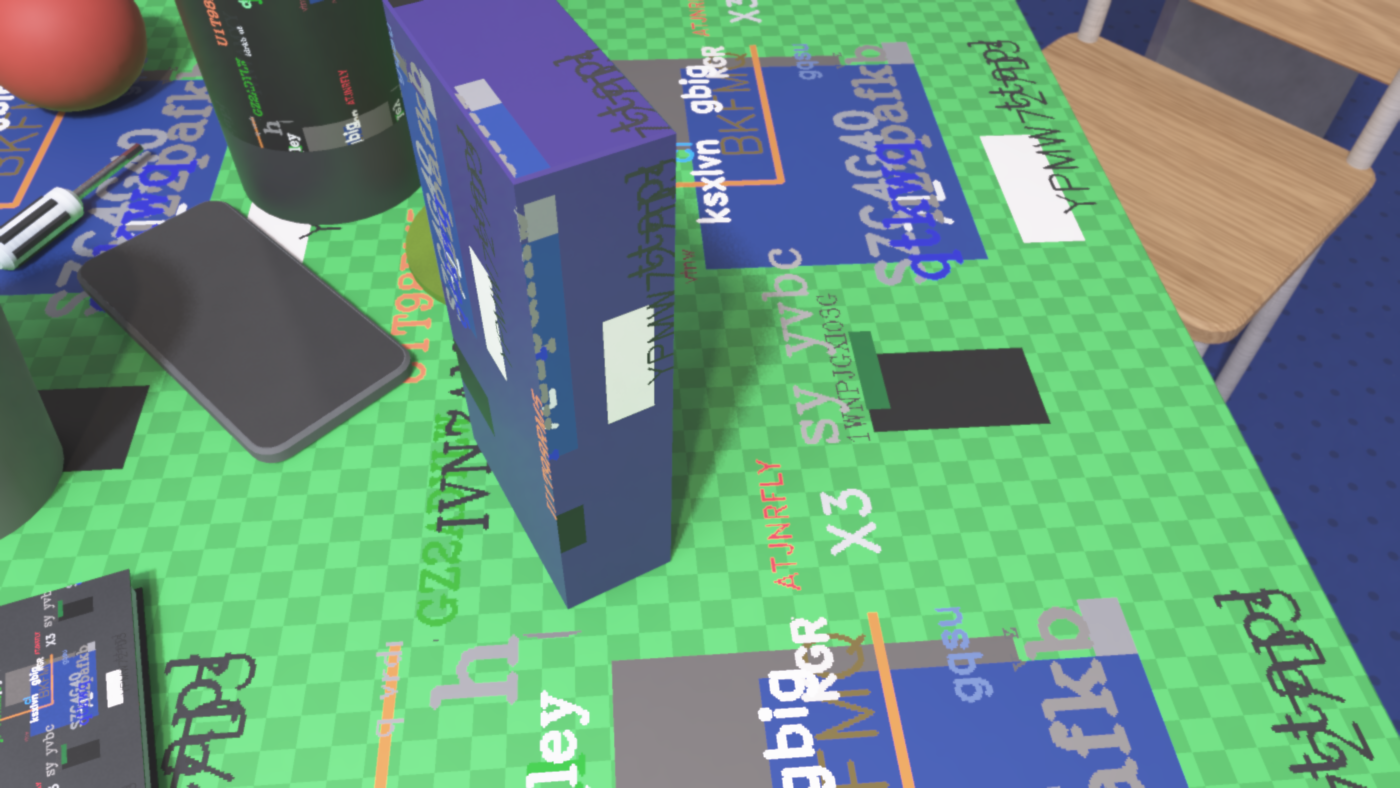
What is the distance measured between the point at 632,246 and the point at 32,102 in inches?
15.90

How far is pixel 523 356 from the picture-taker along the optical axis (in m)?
0.279

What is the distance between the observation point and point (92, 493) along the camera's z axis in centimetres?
38.7

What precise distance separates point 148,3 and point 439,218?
15.96 inches

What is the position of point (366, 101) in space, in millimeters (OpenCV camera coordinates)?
(-138, -121, 450)

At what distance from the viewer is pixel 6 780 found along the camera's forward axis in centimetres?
30.8

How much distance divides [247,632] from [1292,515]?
1.547 metres

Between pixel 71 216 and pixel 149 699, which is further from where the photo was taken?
pixel 71 216

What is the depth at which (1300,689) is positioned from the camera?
35.1 centimetres

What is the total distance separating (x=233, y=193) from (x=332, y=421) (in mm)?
157

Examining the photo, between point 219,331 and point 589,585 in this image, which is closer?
point 589,585

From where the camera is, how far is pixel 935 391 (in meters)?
0.430

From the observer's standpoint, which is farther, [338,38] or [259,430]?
[338,38]

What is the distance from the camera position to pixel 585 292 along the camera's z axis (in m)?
0.260

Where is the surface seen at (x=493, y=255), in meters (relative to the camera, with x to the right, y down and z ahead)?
(-0.051, -0.034, 0.267)

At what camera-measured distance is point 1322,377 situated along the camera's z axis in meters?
1.716

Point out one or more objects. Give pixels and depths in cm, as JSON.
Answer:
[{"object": "screwdriver", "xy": [51, 216], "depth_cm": 46.4}]

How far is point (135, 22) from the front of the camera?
0.516 meters
